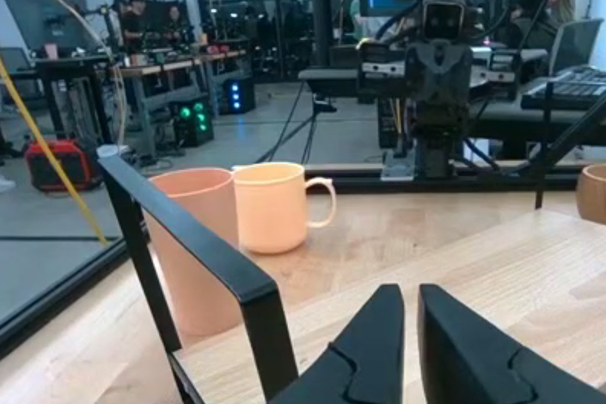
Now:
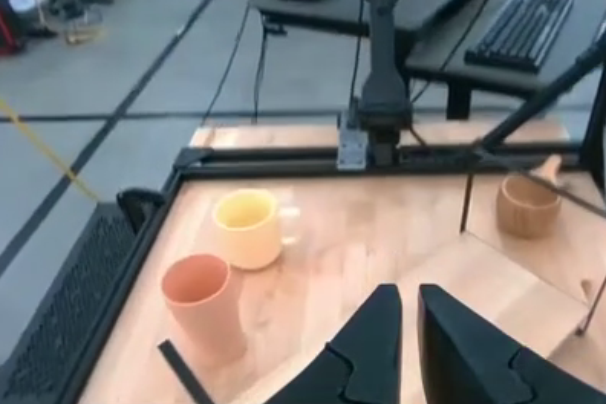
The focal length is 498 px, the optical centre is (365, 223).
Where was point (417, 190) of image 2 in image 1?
[474, 201]
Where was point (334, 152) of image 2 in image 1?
[378, 172]
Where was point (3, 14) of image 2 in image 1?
[88, 156]
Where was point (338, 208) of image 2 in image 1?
[381, 213]
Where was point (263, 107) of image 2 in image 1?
hidden
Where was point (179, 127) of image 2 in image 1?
hidden
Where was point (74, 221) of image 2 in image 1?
hidden
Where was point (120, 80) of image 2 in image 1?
hidden
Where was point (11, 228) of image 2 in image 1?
hidden
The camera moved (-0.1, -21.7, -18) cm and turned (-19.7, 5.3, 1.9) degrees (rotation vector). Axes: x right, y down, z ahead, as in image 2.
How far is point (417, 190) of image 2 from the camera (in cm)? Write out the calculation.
Match in image 1: (474, 201)
Lens distortion: small
With the camera's turn undone = (474, 201) rotated by (19.7, -5.3, -1.9) degrees = (429, 18)
Disparity in y = 18 - 190 = -172 px
Pixels from centre = 18 - 223 = -205 px
Depth = (focal length · move down - pixels from centre · move ahead) / disparity = (498 · (-21.7) - (-205) · (-18)) / (-172) = (-10806.6 - 3690) / (-172) = -14496.6 / (-172) = 84.3 cm
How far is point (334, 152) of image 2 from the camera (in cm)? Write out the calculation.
Match in image 1: (378, 172)
Lens distortion: small
With the camera's turn undone = (378, 172) rotated by (19.7, -5.3, -1.9) degrees = (325, -15)
Disparity in y = -15 - 152 = -167 px
Pixels from centre = -15 - 223 = -238 px
Depth = (focal length · move down - pixels from centre · move ahead) / disparity = (498 · (-21.7) - (-238) · (-18)) / (-167) = (-10806.6 - 4284) / (-167) = -15090.6 / (-167) = 90.4 cm
